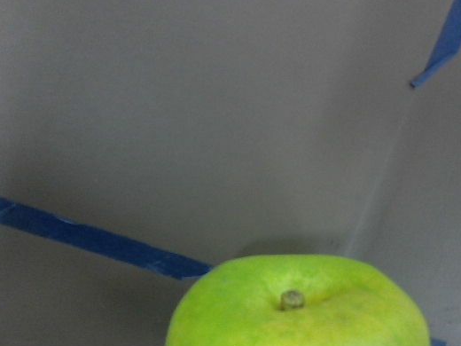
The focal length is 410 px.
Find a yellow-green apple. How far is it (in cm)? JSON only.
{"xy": [279, 338], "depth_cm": 11.0}
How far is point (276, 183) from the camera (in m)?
0.164
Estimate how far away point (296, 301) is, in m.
0.124
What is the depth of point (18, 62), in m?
0.148
